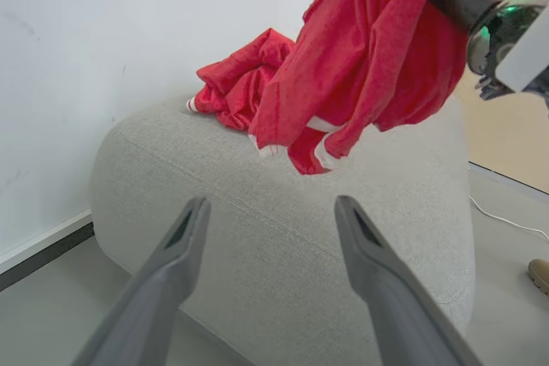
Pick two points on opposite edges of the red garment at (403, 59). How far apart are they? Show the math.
Physical span ≈ 12.2 cm
Edge pixels: (304, 21), (457, 80)
Span in the image = √((457 - 304)² + (80 - 21)²) = 164 px
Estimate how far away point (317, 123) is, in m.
0.251
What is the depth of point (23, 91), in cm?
43.2
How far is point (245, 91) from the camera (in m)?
0.435
